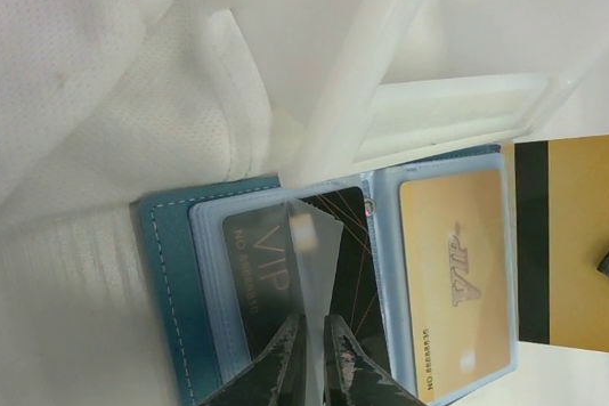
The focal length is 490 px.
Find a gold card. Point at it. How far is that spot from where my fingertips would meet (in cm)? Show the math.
Where the fingertips would meet: pixel (313, 325), depth ≈ 14.9 cm
Gold card: pixel (452, 204), depth ≈ 19.2 cm
Forward = object depth - fingertip depth = 19.2 - 14.9 = 4.3 cm
Right of the fingertips ≈ 5.3 cm
Down from the fingertips ≈ -4.2 cm
Straight-line distance = √(forward² + right² + down²) = √(4.3² + 5.3² + (-4.2)²) = 8.0 cm
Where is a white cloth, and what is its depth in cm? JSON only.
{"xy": [65, 99], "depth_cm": 10.2}
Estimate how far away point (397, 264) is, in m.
0.178
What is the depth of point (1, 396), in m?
0.112
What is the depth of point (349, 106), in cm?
10.8
